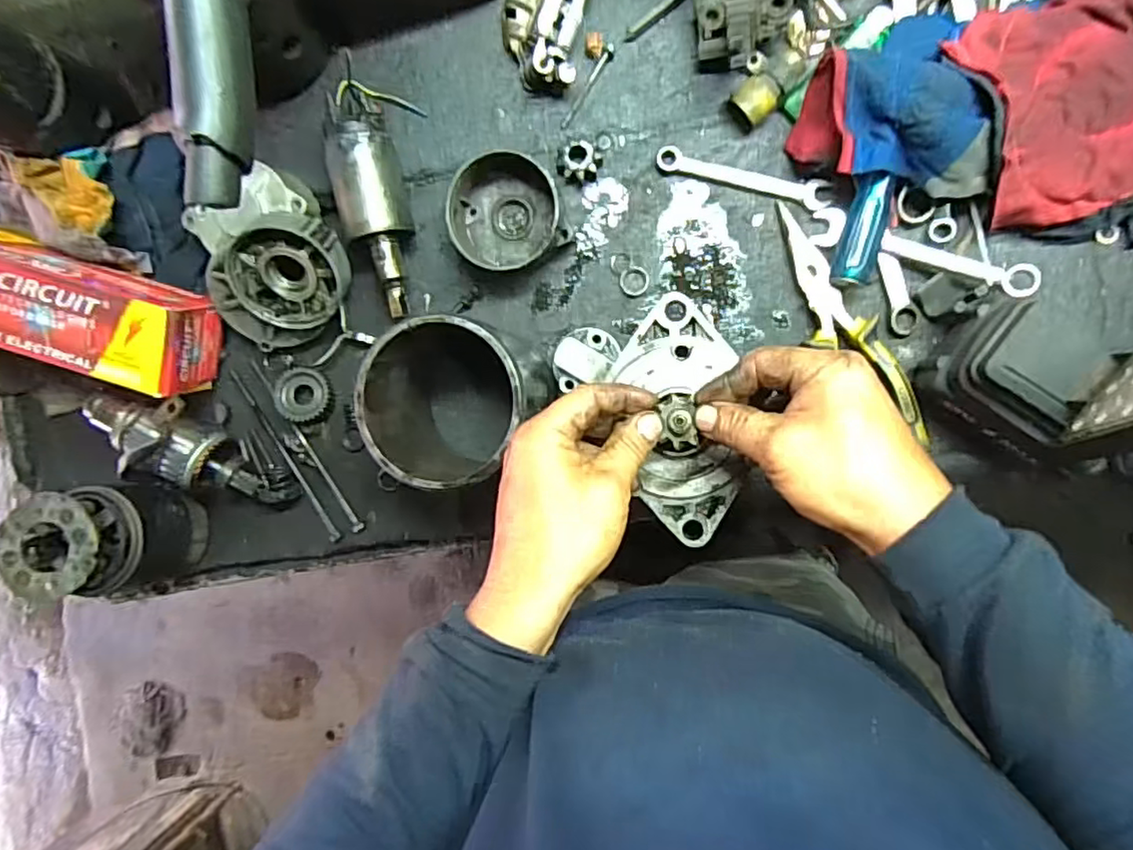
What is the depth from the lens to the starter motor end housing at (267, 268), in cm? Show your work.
Edges: (192, 206), (289, 349)
True size across the line of sight ≈ 13.0 cm
Size in pixels = √((289 - 192)² + (349 - 206)²) = 173 px
Focal length ≈ 630 px
Depth = focal length × true size / size in pixels = 630 × 13.0 / 173 = 47.3 cm
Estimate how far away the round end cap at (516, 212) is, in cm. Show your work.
Edges: (446, 227), (568, 227)
True size across the line of sight ≈ 8.9 cm
Size in pixels = 568 - 446 = 122 px
Depth = focal length × true size / size in pixels = 630 × 8.9 / 122 = 46.0 cm
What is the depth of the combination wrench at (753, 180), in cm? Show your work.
Edges: (655, 160), (829, 201)
True size across the line of sight ≈ 12.9 cm
Size in pixels = √((829 - 655)² + (201 - 160)²) = 179 px
Depth = focal length × true size / size in pixels = 630 × 12.9 / 179 = 45.4 cm
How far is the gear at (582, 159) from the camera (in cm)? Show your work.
Edges: (556, 161), (602, 161)
True size across the line of sight ≈ 3.4 cm
Size in pixels = 602 - 556 = 46 px
Depth = focal length × true size / size in pixels = 630 × 3.4 / 46 = 46.6 cm
